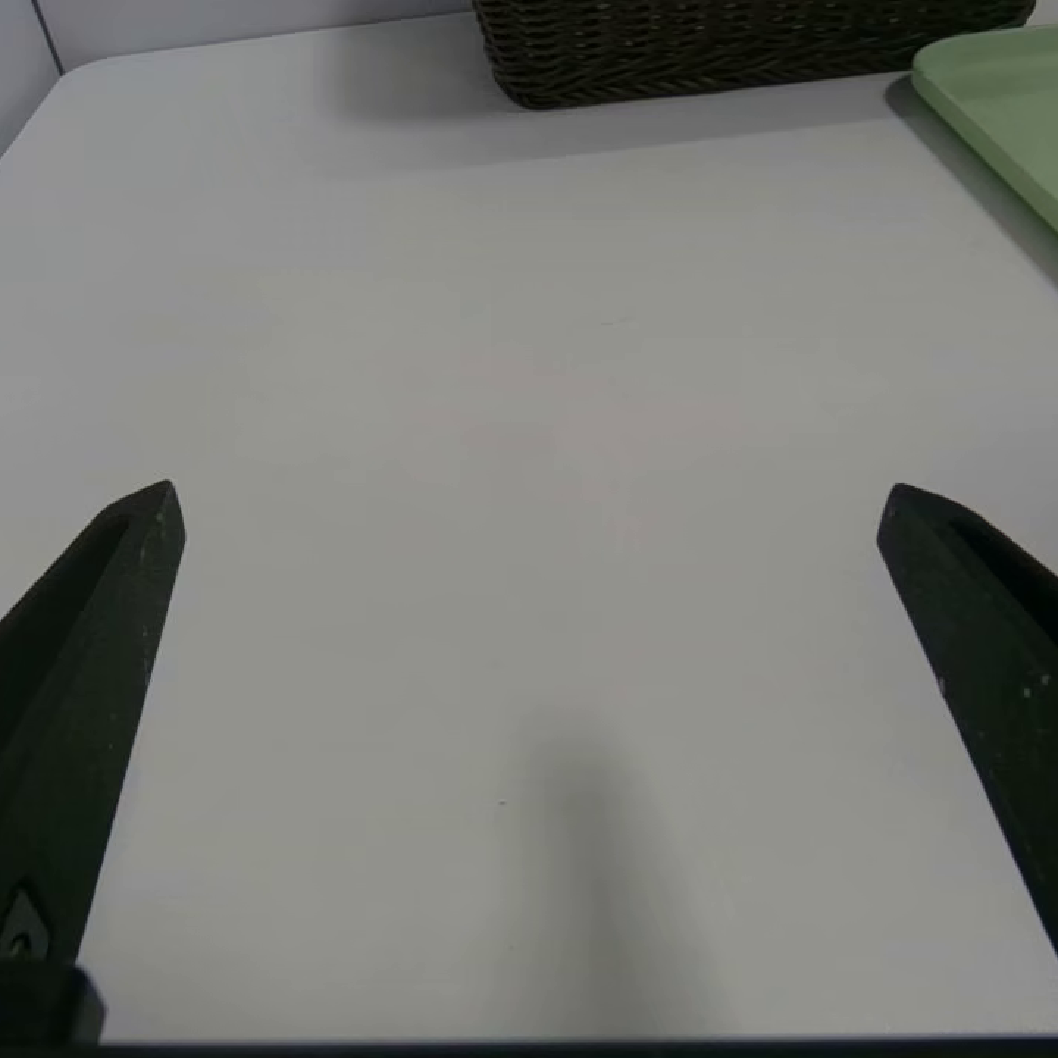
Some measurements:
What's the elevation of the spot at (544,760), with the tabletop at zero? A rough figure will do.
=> ~0 mm.
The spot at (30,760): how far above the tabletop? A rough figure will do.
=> ~113 mm.
